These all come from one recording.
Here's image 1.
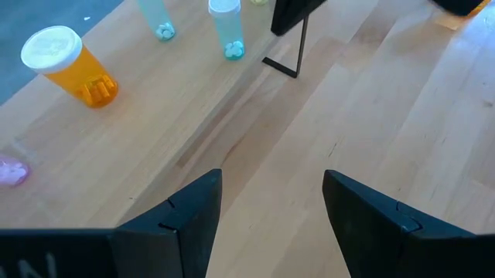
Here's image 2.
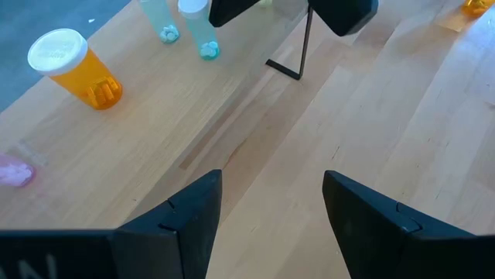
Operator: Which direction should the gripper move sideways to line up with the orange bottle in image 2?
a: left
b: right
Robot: a
